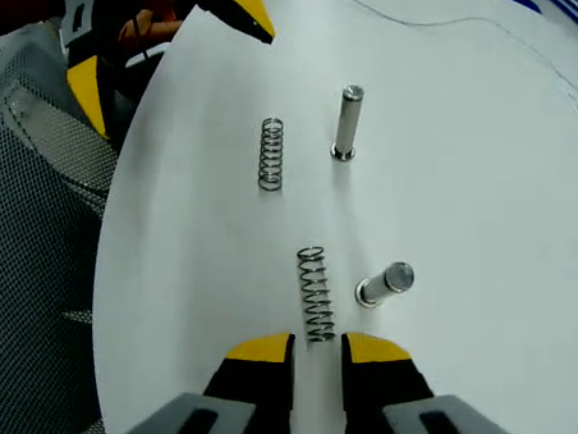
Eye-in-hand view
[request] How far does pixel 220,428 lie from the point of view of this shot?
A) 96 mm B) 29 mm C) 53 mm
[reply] C) 53 mm
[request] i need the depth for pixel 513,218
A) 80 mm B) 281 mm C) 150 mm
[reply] C) 150 mm
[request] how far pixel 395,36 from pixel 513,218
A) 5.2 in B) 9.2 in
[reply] B) 9.2 in
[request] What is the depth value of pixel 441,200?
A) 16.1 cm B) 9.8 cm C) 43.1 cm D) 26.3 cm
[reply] A) 16.1 cm
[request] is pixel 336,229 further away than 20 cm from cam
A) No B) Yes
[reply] A) No
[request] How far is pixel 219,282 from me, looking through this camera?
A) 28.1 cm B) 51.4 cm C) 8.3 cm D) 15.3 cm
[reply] D) 15.3 cm
